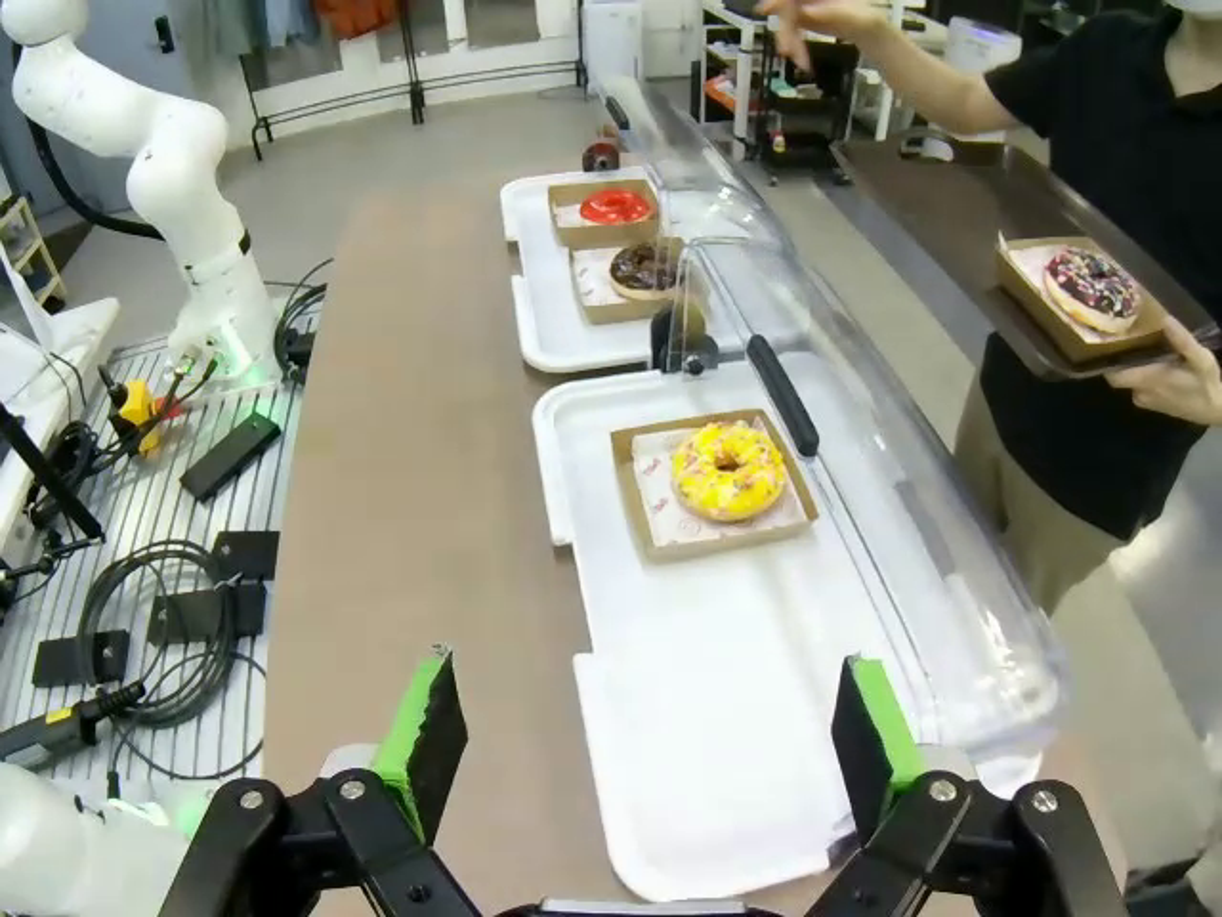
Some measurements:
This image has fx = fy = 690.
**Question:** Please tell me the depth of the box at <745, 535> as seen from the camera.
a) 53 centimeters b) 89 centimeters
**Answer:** a) 53 centimeters

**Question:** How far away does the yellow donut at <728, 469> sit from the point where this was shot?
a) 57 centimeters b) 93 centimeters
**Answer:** a) 57 centimeters

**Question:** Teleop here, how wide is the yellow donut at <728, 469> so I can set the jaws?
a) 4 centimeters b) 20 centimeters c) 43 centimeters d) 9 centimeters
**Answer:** d) 9 centimeters

